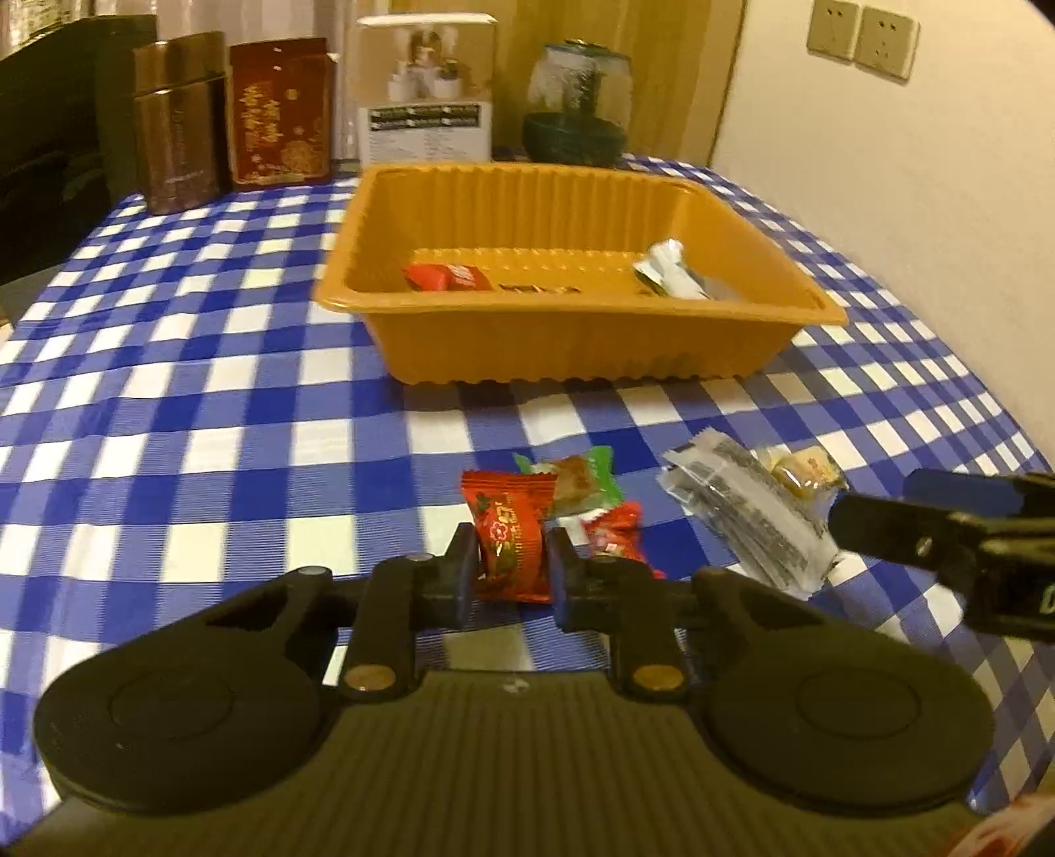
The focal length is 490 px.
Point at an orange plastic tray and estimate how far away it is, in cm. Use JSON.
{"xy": [529, 224], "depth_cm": 35.7}
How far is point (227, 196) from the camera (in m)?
0.427
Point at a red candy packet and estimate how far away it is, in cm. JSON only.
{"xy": [507, 504], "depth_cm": 15.7}
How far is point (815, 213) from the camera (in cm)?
51.3
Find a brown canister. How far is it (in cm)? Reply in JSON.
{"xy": [181, 126], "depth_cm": 34.2}
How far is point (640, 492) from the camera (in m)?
0.208
